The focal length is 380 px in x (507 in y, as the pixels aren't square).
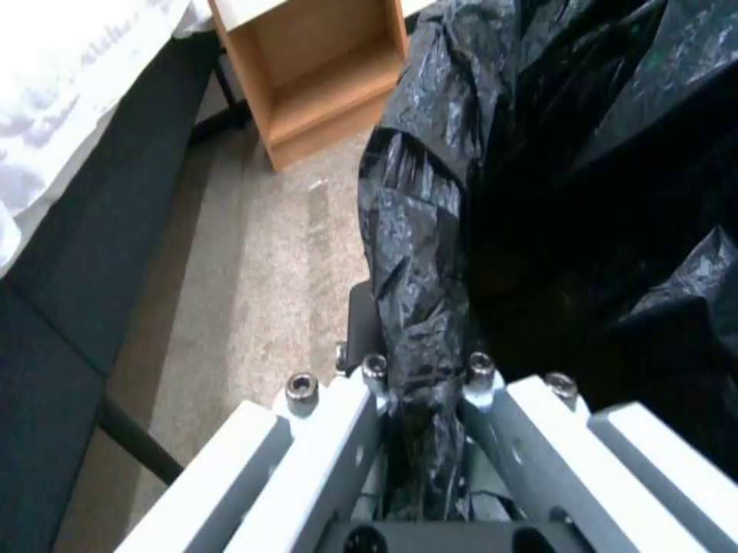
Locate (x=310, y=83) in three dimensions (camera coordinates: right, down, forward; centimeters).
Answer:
(-16.3, -41.8, 108.4)

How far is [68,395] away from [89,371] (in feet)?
0.108

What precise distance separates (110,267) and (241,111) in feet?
2.963

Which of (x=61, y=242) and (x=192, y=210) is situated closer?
(x=61, y=242)

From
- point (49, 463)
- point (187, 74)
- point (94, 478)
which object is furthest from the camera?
point (187, 74)

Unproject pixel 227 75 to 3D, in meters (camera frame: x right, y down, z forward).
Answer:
(-0.452, -0.492, 1.222)

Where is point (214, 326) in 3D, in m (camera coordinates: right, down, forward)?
(-0.293, 0.072, 0.726)

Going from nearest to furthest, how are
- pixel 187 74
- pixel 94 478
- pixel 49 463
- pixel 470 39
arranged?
pixel 470 39 → pixel 49 463 → pixel 94 478 → pixel 187 74

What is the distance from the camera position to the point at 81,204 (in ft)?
1.426

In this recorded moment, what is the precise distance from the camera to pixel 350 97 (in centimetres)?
95.5

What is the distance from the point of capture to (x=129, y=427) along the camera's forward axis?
459 millimetres

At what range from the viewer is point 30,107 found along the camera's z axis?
0.348 m

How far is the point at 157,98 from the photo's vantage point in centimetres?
67.6

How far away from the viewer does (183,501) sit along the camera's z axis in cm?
6.6

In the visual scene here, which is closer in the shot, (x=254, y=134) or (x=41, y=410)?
(x=41, y=410)

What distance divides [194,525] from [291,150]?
979 millimetres

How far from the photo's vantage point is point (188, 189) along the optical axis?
1.098 metres

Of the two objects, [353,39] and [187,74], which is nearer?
[187,74]

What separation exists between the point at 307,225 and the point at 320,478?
76.9 centimetres

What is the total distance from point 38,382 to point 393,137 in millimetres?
388

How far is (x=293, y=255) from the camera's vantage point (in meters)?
0.774

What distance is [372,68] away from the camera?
3.314ft

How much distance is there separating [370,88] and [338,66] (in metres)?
0.199
